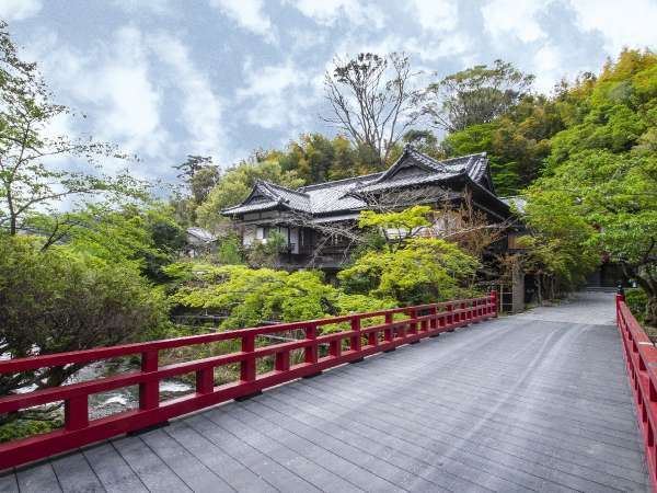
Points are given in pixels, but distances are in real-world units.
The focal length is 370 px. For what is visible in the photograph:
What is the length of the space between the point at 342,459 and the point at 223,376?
8605 millimetres

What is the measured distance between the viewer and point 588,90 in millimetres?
32938

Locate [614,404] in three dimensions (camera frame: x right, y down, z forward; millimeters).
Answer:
(3452, 1908, 4422)

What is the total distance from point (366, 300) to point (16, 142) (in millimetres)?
7473

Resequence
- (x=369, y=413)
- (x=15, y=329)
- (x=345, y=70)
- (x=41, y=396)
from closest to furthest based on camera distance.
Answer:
1. (x=41, y=396)
2. (x=369, y=413)
3. (x=15, y=329)
4. (x=345, y=70)

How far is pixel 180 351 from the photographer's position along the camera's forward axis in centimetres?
1312

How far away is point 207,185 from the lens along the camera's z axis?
38438mm

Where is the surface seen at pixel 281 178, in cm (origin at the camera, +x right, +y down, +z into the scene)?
(-398, -585, 3136)

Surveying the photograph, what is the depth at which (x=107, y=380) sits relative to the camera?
3.29 m

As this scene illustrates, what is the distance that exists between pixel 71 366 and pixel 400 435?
227 inches

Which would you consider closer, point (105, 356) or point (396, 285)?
point (105, 356)

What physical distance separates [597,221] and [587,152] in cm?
307

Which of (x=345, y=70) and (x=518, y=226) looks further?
(x=345, y=70)

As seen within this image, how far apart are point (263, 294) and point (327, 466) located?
6.20m

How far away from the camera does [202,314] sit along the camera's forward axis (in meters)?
15.3

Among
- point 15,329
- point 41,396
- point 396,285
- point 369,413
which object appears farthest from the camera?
point 396,285

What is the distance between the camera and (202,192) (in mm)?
38312

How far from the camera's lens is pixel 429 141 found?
3622 cm

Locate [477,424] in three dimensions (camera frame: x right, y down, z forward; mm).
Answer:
(1528, 1819, 3750)

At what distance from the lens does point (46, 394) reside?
9.59 ft

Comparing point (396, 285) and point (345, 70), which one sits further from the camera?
point (345, 70)

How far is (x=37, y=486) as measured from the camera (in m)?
2.52

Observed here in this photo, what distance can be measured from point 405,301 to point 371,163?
24.9 m
